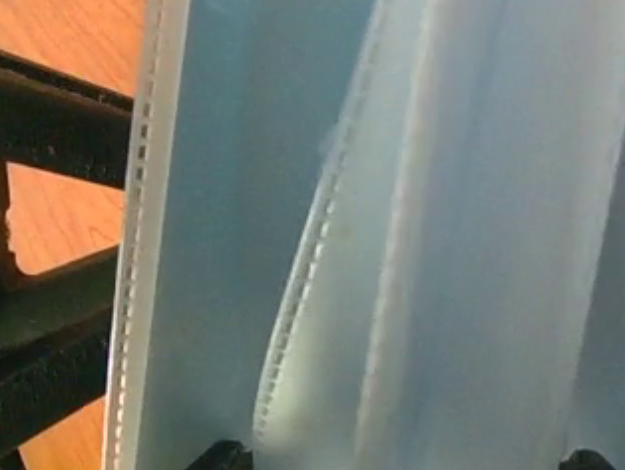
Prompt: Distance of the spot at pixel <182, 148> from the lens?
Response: 3.4 inches

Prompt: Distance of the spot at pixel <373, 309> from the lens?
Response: 3.6 inches

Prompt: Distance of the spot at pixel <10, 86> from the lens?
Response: 4.0 inches

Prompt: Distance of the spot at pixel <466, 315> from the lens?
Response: 3.6 inches

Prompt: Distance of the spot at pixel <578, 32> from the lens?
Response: 3.3 inches

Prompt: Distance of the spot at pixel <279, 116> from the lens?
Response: 3.5 inches

